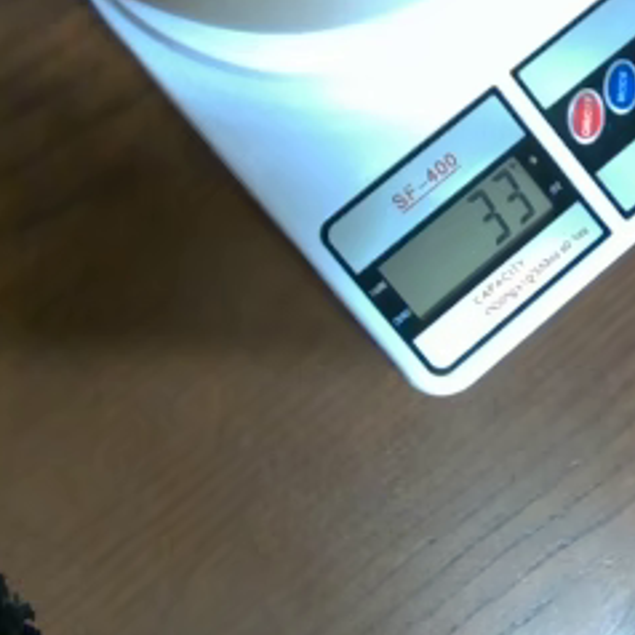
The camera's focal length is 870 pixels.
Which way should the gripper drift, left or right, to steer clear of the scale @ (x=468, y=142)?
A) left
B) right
A)
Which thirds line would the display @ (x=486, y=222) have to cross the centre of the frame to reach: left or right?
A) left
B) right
A)
